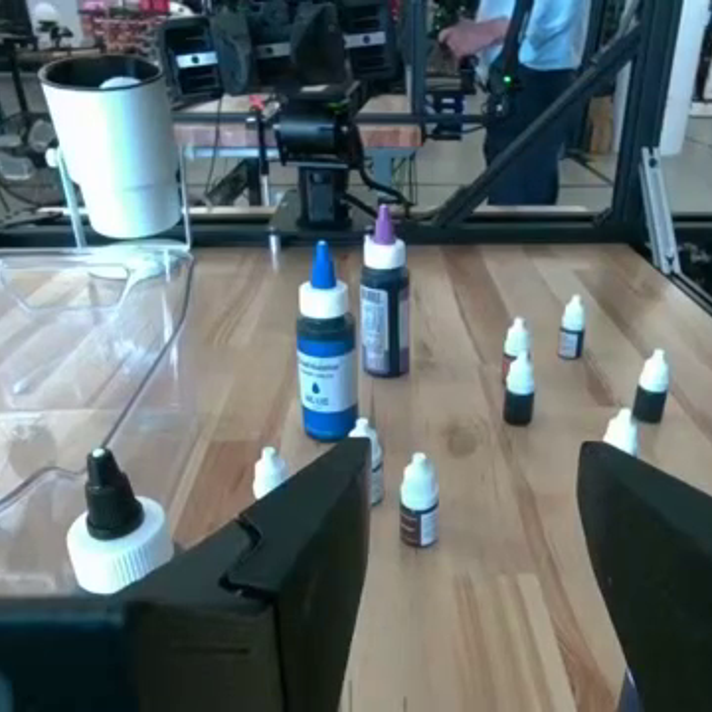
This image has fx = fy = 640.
Which way should the gripper move sideways to get away from the purple-tipped bottle located at x=386, y=277, left or right? Format: JSON
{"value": "right"}
Looking at this image, would you say the blue bottle located at x=325, y=325 sits more than 40 centimetres from the gripper's fingertips in a direct line? Format: JSON
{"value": false}
